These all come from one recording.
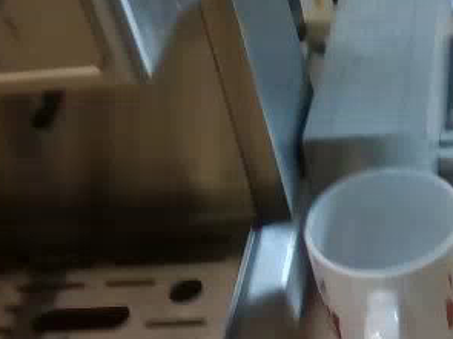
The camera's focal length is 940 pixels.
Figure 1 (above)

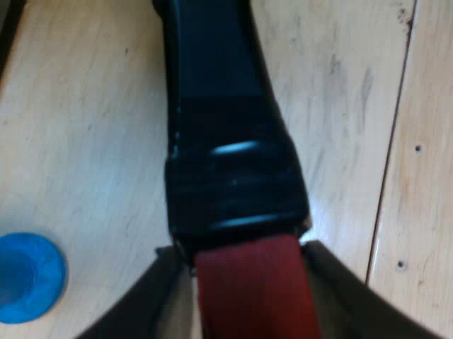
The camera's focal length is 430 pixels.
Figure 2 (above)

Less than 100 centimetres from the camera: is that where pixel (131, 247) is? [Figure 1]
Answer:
yes
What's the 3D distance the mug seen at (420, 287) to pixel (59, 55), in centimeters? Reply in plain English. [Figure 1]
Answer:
approx 20.0 centimetres
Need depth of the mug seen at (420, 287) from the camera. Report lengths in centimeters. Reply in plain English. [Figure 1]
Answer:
Around 44.3 centimetres.
